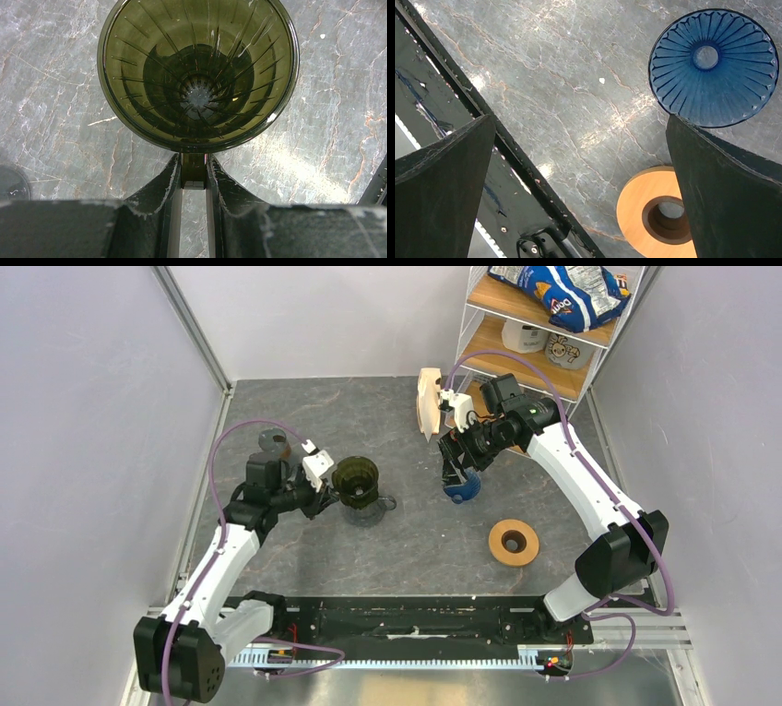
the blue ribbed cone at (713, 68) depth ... 12.2 inches
